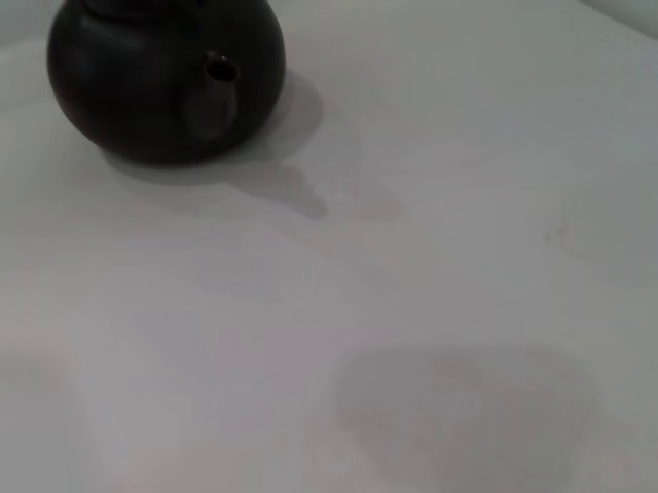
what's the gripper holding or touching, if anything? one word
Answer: nothing
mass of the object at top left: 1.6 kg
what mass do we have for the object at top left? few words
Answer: 1.6 kg
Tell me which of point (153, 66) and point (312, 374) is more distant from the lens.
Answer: Point (153, 66).
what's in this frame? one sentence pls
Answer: A black teapot with a short spout sits at the top left of a mostly empty, whitish surface with soft shadows on it.
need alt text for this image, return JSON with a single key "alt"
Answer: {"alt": "Black teapot near the top left corner of a plain whitish surface"}
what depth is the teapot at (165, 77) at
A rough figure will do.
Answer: 31cm.
